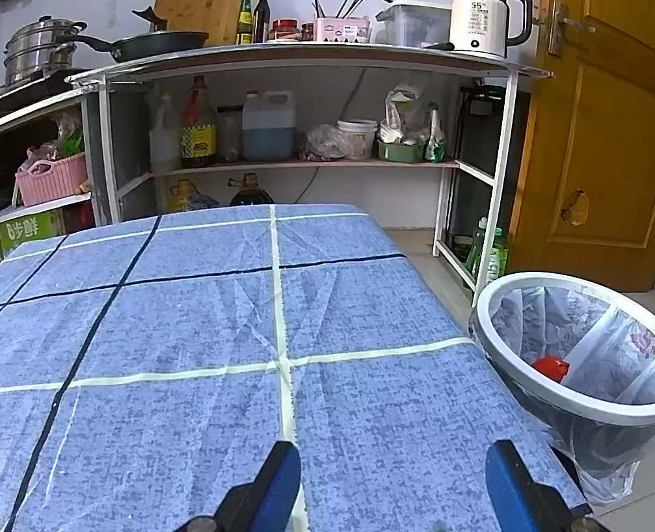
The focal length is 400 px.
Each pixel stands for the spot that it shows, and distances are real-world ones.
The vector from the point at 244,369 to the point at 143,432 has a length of 8.0 cm.
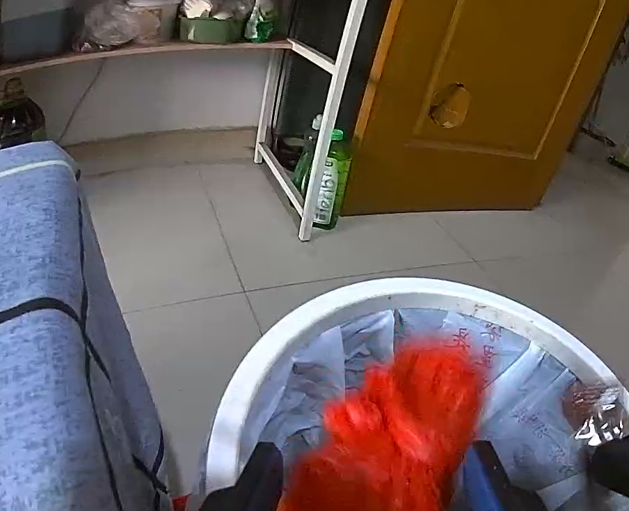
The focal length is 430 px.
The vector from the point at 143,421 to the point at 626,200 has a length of 258.7 cm.
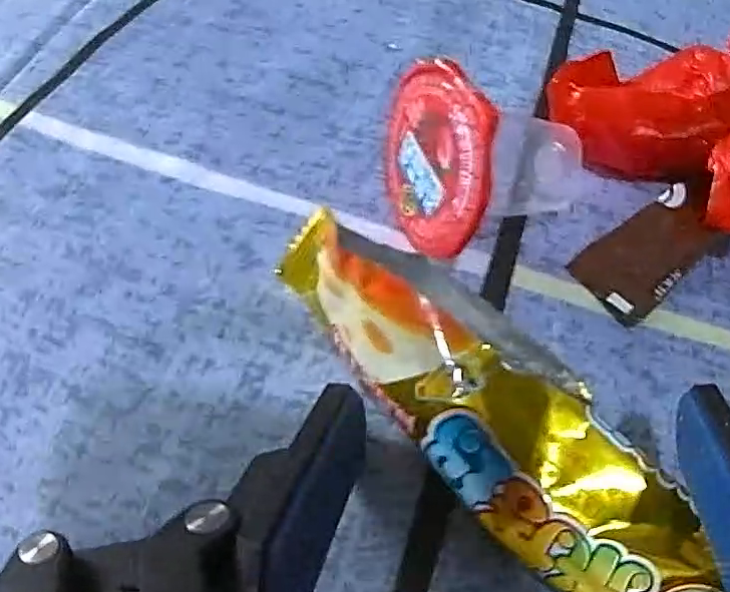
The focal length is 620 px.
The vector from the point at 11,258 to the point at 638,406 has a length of 16.4 cm.
